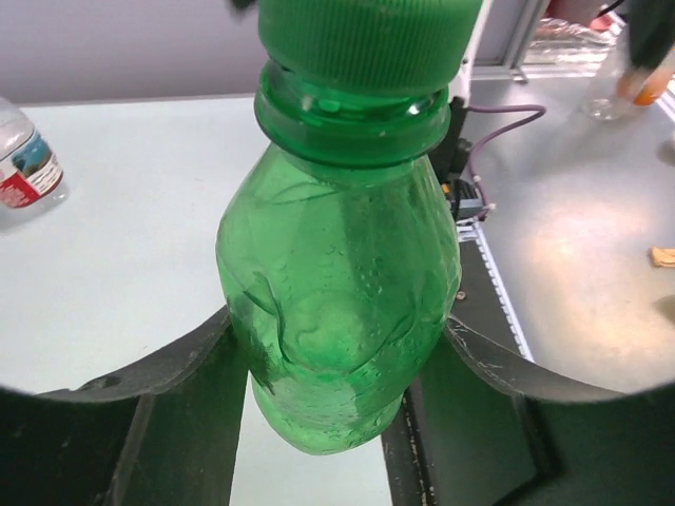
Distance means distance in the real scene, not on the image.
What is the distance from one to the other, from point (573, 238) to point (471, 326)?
0.186 metres

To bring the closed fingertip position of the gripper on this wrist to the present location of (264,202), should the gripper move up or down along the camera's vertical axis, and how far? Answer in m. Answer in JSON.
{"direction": "up", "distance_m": 0.029}

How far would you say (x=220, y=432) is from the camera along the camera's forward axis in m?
0.106

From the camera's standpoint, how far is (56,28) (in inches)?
22.13

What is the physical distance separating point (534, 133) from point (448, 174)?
289mm

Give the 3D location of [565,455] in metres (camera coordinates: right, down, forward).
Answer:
(0.031, 0.028, 0.056)

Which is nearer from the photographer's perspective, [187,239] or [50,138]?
[187,239]

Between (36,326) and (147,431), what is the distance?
42.5 centimetres

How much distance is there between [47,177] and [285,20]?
512 mm

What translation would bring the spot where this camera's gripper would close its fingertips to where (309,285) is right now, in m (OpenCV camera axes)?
(-0.005, -0.012, -0.064)

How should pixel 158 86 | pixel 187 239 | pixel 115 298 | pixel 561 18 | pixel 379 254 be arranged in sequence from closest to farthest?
1. pixel 379 254
2. pixel 115 298
3. pixel 187 239
4. pixel 158 86
5. pixel 561 18

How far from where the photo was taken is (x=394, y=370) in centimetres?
10.2

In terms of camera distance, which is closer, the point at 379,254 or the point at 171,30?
the point at 379,254

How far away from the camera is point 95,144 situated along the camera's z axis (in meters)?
0.539

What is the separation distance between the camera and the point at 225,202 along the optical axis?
0.495 meters

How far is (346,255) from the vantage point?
82 mm

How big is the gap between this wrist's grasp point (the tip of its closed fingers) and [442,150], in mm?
267

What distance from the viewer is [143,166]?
1.710 feet

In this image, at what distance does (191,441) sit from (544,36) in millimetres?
813

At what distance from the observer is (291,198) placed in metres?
0.080

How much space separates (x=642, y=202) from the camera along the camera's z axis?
52.6cm

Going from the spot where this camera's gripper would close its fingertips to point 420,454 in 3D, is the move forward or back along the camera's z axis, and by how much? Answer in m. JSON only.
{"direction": "forward", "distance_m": 0.201}

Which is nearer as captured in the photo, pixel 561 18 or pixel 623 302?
pixel 623 302

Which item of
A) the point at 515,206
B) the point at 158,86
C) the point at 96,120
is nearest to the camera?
the point at 515,206

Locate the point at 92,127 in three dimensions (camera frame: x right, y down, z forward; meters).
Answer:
(-0.341, -0.177, 0.559)

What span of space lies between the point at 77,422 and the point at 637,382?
478mm

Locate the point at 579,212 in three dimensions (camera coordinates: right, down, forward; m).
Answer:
(0.298, -0.055, 0.511)
